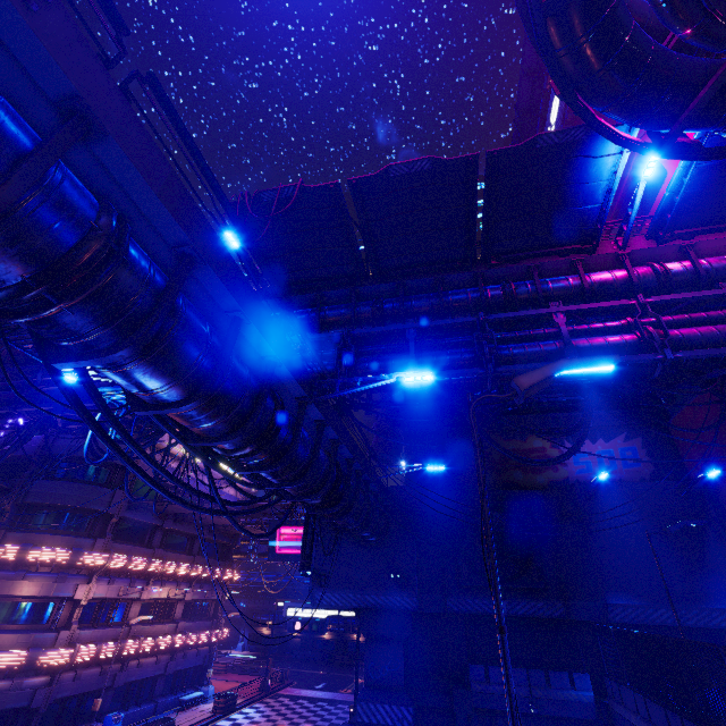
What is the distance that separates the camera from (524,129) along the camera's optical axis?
35.3 m

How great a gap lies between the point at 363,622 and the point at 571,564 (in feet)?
36.4

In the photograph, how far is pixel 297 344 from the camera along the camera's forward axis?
51.1 ft

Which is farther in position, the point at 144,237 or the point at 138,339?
the point at 144,237

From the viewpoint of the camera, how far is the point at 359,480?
1478 centimetres

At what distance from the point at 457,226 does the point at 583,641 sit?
68.1 ft

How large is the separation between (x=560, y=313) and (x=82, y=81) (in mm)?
12959

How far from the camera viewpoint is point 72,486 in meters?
22.9

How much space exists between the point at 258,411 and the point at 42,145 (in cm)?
503

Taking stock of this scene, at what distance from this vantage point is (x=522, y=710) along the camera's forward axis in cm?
1561

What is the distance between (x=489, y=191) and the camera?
11898mm

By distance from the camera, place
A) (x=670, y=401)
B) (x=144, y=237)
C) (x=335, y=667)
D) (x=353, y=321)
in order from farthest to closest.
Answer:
(x=335, y=667) > (x=670, y=401) > (x=353, y=321) > (x=144, y=237)

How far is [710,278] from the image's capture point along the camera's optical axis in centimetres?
1211

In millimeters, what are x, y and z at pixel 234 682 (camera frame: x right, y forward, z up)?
(-12968, 36562, -32164)

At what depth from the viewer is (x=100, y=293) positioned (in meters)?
4.43

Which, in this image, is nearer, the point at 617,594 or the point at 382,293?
the point at 382,293

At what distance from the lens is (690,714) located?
385 inches

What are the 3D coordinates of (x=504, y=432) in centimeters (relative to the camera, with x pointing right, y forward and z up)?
(948, 2436, -468)

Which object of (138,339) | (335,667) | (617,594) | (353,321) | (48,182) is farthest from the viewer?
(335,667)

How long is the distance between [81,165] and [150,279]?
61.2 inches

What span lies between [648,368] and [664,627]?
1507 cm

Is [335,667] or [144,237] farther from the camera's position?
[335,667]

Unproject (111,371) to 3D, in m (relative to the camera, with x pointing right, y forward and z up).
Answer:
(-3.66, 5.28, -0.12)
